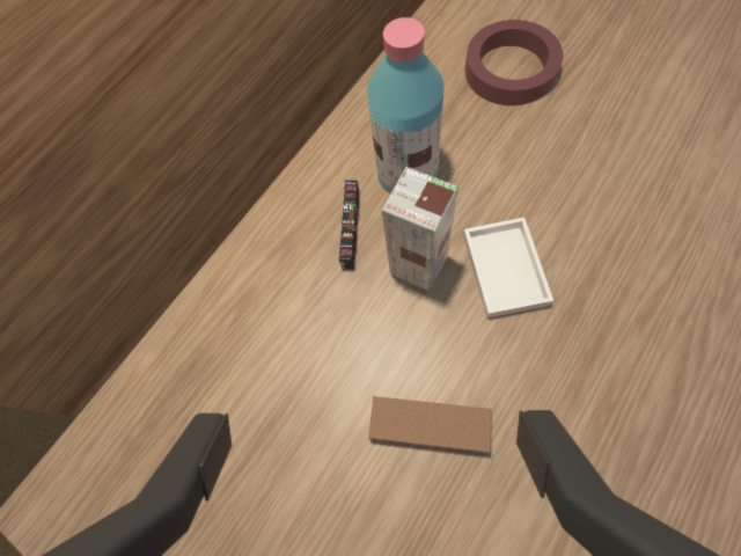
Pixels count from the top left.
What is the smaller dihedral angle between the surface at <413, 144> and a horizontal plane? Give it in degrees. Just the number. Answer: 90
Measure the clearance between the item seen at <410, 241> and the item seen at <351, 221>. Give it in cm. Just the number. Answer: 3.6
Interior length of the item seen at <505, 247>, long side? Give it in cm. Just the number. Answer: 8.1
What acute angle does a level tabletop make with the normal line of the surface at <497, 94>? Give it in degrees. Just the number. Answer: 1
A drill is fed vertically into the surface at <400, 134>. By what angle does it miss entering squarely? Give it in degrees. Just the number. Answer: 90
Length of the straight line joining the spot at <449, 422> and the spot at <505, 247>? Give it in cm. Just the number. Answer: 17.9
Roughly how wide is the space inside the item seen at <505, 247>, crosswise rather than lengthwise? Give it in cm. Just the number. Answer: 5.3
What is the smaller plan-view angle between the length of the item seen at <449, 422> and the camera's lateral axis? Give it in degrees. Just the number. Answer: 7
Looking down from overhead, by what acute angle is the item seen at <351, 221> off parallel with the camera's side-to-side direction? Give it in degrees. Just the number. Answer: 87
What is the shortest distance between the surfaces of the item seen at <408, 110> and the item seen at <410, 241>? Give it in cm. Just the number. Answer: 4.9
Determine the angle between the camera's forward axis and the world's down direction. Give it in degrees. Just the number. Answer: 22
